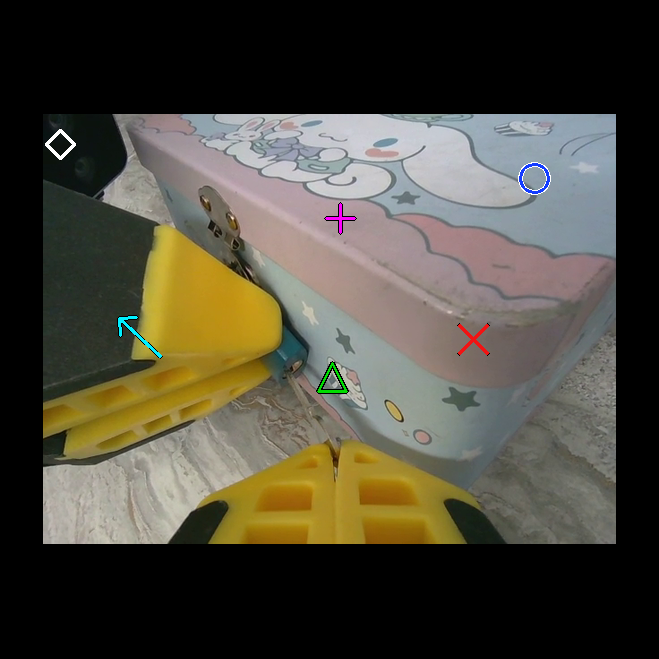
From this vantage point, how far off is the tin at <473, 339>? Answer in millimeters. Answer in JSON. {"estimate_mm": 53}
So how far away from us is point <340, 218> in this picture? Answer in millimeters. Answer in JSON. {"estimate_mm": 71}
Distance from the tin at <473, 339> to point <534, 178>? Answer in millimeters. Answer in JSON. {"estimate_mm": 43}
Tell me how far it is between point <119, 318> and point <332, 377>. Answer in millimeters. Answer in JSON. {"estimate_mm": 58}
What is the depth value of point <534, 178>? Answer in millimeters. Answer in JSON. {"estimate_mm": 72}
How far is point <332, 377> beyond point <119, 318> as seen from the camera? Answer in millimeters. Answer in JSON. {"estimate_mm": 36}
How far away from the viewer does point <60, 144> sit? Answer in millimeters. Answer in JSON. {"estimate_mm": 116}
